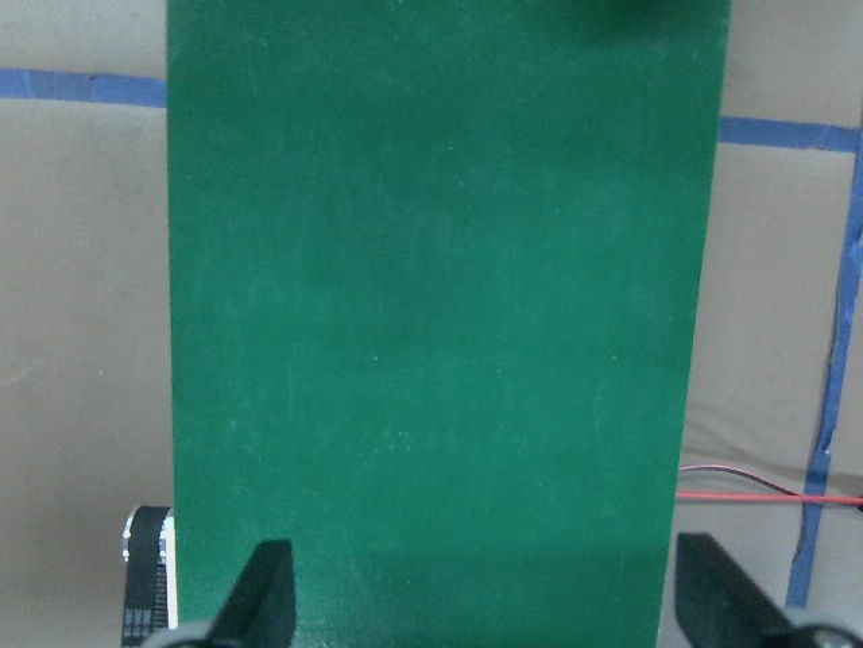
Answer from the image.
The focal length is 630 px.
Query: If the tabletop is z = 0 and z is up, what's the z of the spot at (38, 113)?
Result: It's 0.0 cm up.
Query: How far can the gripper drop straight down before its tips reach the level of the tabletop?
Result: I'd estimate 10.0 cm.
